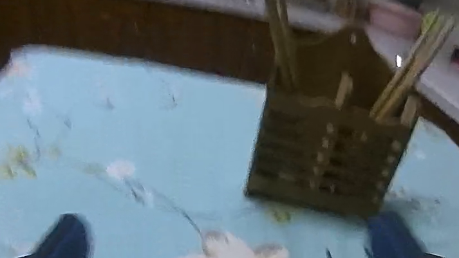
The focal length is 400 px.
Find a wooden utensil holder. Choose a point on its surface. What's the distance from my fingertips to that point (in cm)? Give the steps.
Where the fingertips would meet: at (224, 212), depth ≈ 13.1 cm
Wooden utensil holder: at (317, 154), depth ≈ 37.0 cm
Ahead = object depth − fingertip depth = 37.0 − 13.1 = 23.9 cm
Right of the fingertips ≈ 8.8 cm
Down from the fingertips ≈ 0.9 cm
Distance = √(ahead² + right² + down²) = √(23.9² + 8.8² + 0.9²) = 25.5 cm
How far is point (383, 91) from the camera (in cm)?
39.2
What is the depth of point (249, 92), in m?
0.673
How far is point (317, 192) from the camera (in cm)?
38.2
